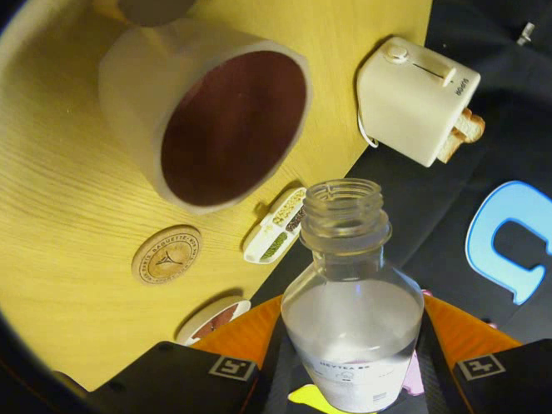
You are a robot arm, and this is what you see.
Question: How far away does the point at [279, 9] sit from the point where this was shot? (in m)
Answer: About 0.179 meters.

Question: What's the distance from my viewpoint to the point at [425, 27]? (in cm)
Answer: About 40.5 centimeters.

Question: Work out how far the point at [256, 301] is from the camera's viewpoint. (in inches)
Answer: About 26.6 inches.

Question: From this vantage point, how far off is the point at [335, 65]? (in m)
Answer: About 0.308 meters.

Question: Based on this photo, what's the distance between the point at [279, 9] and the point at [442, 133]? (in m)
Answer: About 0.283 meters.

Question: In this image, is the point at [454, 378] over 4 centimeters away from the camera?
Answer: Yes.

